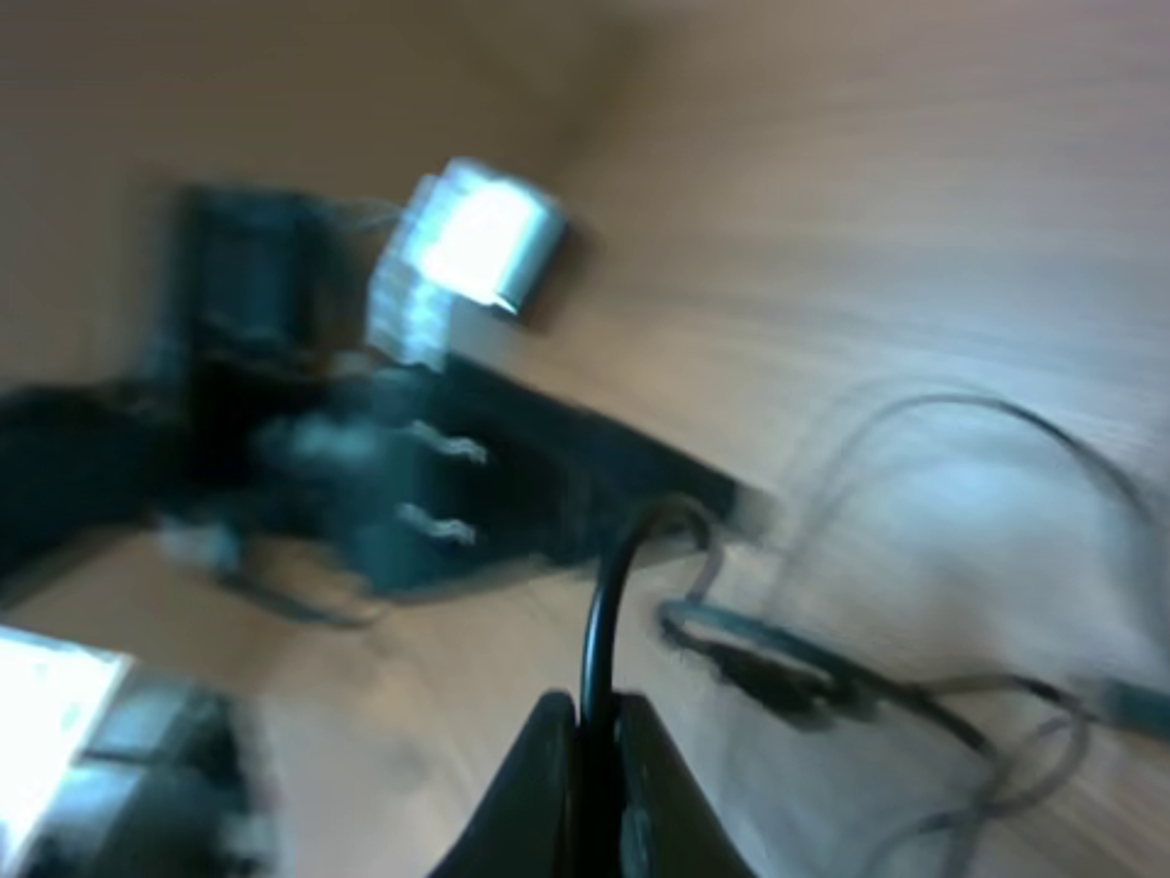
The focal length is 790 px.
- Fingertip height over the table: 9.4 inches
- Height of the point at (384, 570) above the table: 8.7 inches
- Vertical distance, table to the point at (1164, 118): 0.0 inches
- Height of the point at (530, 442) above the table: 8.1 inches
